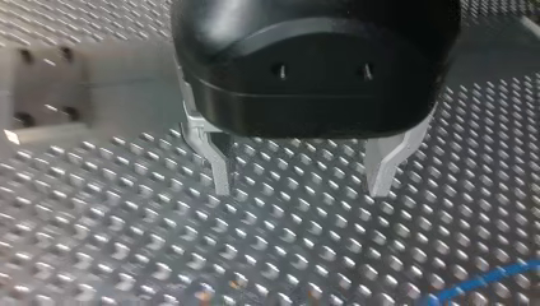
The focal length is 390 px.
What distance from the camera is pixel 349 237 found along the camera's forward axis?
259 mm

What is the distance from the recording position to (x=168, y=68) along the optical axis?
34.8cm

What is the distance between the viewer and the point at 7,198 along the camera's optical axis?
0.780 ft

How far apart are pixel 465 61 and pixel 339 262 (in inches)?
12.59

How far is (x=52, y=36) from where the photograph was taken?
13.87 inches

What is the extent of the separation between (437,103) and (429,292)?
8.03 inches

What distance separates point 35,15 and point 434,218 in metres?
0.399

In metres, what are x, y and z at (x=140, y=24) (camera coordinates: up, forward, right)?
(0.140, 0.387, -0.133)

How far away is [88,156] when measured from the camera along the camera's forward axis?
0.269 meters

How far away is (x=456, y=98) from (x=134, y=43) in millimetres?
319

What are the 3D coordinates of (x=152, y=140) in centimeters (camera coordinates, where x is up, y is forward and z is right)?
(1.8, 28.8, -9.1)

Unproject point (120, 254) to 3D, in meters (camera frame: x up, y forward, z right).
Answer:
(-0.052, 0.225, -0.089)

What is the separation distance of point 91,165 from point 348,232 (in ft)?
0.592

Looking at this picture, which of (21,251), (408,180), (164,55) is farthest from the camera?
(164,55)

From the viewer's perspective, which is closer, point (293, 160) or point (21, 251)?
point (21, 251)

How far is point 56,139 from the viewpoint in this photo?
27.4 cm

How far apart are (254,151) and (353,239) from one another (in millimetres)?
99

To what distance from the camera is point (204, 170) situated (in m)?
0.277

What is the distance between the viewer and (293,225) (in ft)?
0.848

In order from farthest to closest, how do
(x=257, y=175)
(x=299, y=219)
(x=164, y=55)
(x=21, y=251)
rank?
1. (x=164, y=55)
2. (x=257, y=175)
3. (x=299, y=219)
4. (x=21, y=251)

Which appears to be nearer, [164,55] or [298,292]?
[298,292]

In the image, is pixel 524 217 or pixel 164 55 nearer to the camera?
pixel 524 217

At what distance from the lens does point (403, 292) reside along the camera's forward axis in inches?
9.42
